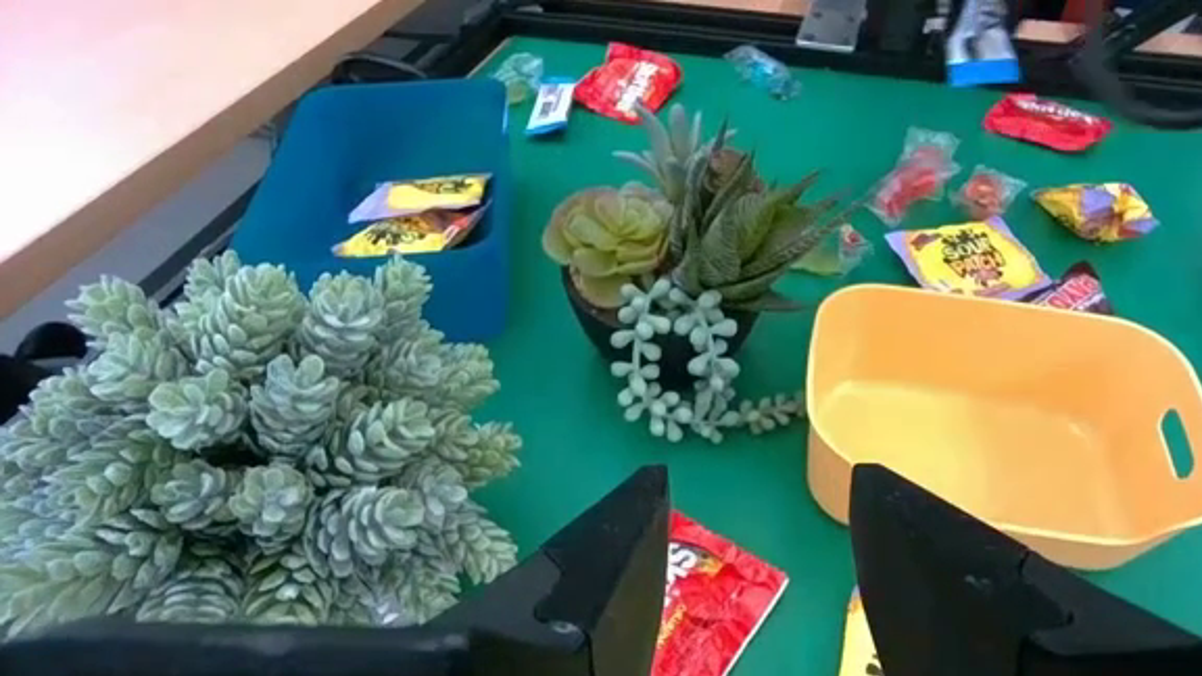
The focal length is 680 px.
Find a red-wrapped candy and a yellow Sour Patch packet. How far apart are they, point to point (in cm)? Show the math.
Red-wrapped candy: at (1031, 117), depth ≈ 52.3 cm
Yellow Sour Patch packet: at (410, 197), depth ≈ 41.4 cm
Difference in the image plane ≈ 45.1 cm
Depth difference = 52.3 − 41.4 = 10.9 cm
Straight-line distance = √(difference in the image plane² + depth difference²) = √(45.1² + 10.9²) = 46.4 cm
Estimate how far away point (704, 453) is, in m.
0.317
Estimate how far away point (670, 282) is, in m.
0.293
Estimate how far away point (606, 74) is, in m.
0.555
